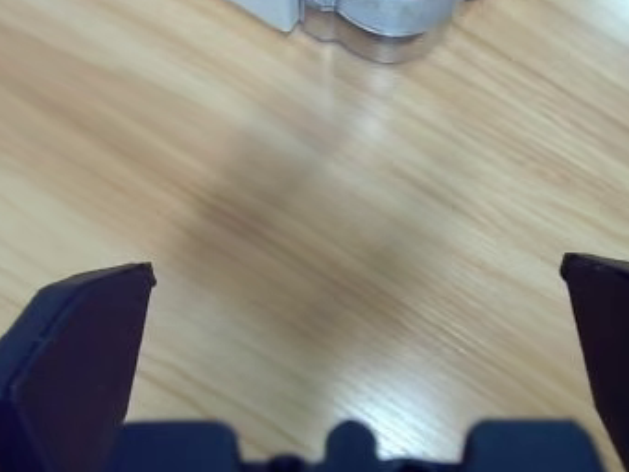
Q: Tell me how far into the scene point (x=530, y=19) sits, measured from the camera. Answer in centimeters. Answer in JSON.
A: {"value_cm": 29.0}
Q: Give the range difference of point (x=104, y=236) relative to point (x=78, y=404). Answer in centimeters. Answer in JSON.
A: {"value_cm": 18.3}
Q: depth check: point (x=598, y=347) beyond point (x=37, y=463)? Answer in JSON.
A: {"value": true}
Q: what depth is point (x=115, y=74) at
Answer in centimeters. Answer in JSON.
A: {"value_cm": 28.5}
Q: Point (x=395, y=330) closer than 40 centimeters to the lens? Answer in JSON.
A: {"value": true}
